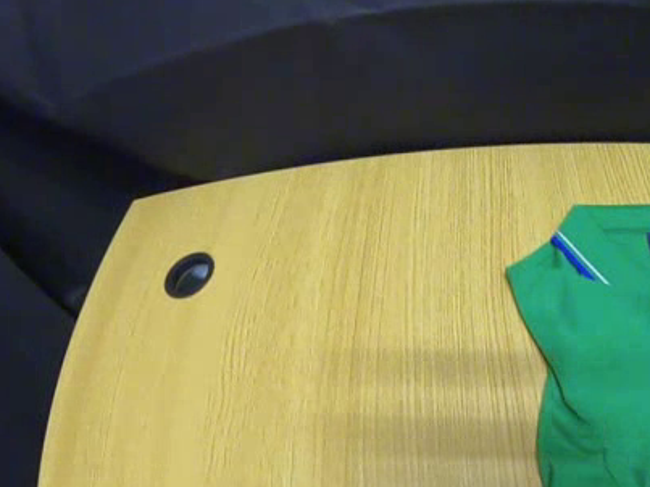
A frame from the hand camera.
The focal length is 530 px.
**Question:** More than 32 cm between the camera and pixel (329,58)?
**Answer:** yes

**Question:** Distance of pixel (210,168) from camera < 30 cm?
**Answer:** no

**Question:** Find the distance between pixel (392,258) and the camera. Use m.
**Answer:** 0.429

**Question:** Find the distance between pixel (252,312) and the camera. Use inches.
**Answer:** 17.4

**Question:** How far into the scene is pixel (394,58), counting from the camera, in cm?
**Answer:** 44.4

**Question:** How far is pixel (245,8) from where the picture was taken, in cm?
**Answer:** 41.7

